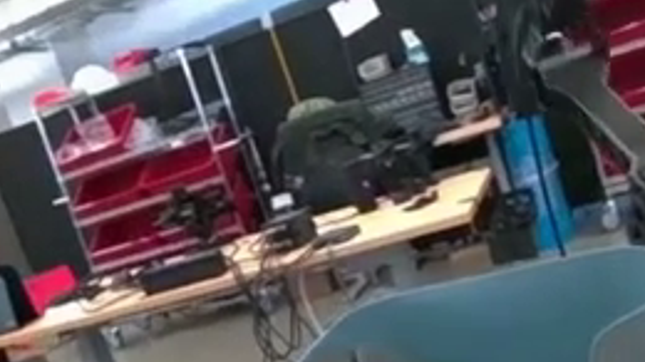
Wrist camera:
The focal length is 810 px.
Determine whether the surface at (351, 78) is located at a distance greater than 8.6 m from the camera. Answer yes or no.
No
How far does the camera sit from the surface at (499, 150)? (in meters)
3.76 m
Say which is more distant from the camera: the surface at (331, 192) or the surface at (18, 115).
The surface at (18, 115)
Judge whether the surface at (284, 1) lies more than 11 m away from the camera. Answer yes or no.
No
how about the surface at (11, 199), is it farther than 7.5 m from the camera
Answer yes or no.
No
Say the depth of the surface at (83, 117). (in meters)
5.05 m
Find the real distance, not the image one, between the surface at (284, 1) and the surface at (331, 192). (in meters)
2.21 m
